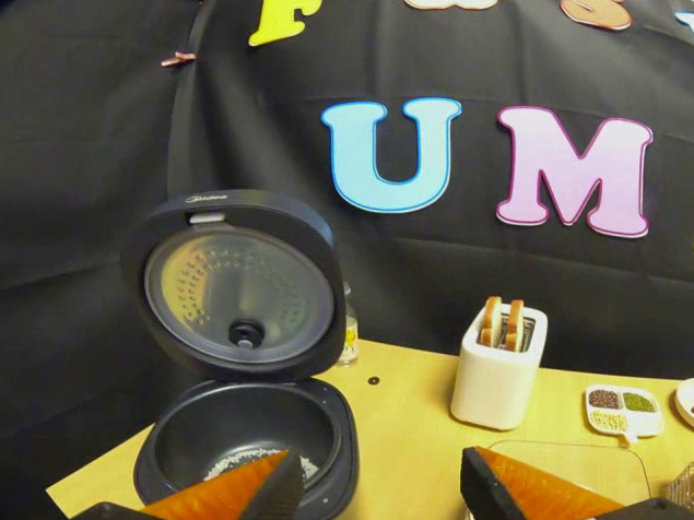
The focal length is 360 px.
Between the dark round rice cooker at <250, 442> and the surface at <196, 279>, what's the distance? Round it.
Around 25cm.
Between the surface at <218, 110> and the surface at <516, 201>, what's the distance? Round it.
Around 85cm.
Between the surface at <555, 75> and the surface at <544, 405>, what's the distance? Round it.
Around 78cm.
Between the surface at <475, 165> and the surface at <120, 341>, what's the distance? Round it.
Around 105cm.
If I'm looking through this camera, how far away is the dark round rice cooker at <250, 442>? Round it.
Around 38cm.
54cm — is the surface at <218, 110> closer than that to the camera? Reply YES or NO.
NO.
